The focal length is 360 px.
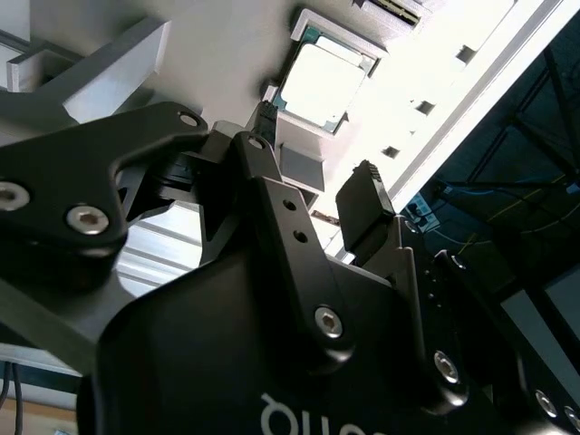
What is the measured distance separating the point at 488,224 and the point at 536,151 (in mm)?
311

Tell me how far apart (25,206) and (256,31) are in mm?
191

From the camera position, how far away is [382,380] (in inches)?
2.87

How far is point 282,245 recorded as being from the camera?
3.11 inches

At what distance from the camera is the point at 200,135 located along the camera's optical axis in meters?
0.108

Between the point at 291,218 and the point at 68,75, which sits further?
the point at 68,75

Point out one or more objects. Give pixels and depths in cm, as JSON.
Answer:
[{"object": "cpu", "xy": [323, 82], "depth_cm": 21.8}]

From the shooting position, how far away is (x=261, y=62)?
227 mm

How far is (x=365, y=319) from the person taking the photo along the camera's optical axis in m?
0.085

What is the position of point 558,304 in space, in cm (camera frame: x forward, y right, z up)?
(111.6, 85.1, -27.9)

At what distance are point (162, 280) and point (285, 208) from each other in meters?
0.321

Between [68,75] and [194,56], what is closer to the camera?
[68,75]

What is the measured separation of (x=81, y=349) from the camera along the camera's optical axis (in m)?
0.061

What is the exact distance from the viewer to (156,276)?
37.1cm

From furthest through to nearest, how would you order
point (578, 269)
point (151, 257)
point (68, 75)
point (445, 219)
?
point (445, 219) > point (578, 269) > point (151, 257) > point (68, 75)

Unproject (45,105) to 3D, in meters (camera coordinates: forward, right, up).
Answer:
(0.114, -0.078, 0.036)

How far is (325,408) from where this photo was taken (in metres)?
0.062

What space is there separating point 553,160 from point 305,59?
103.4cm
